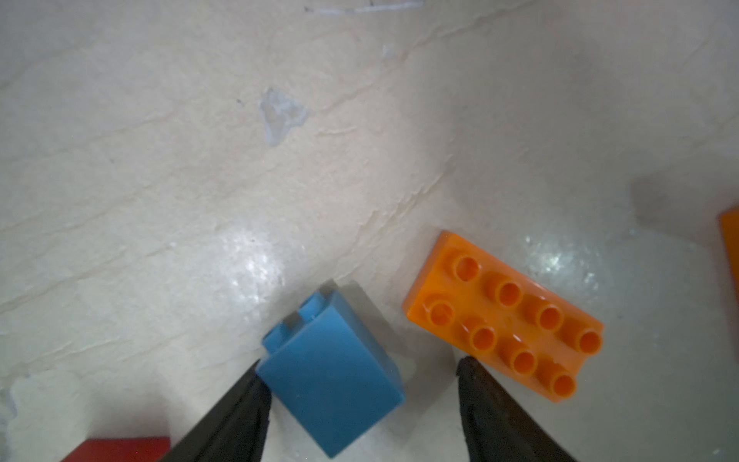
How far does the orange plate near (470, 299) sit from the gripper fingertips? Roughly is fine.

2 inches

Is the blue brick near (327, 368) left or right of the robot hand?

left

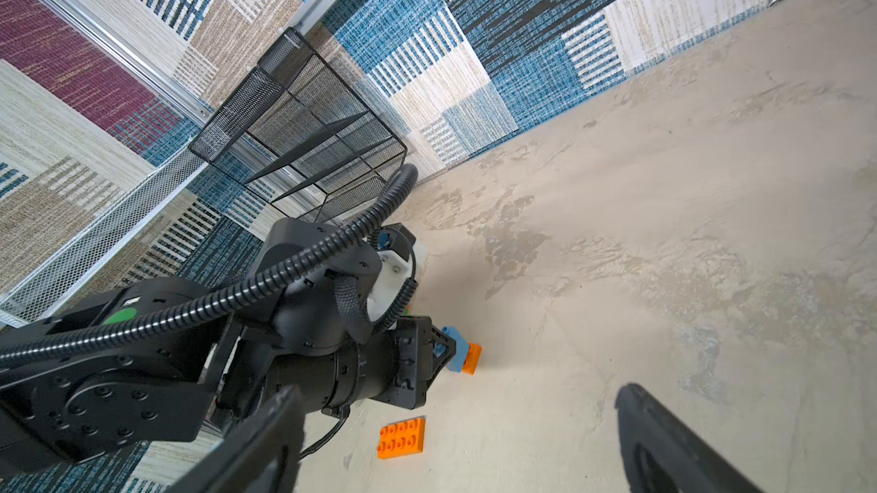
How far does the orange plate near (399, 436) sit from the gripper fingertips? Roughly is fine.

14 inches

